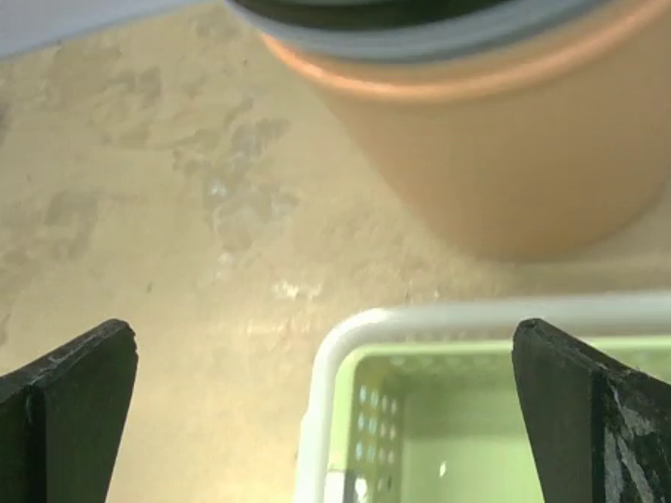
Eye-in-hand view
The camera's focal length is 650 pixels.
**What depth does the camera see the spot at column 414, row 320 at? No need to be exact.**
36 cm

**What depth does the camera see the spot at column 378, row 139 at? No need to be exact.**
32 cm

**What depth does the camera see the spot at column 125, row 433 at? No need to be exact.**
53 cm

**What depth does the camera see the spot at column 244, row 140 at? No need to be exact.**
60 cm

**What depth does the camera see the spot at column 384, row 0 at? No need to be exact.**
21 cm

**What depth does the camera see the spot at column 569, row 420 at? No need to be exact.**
12 cm

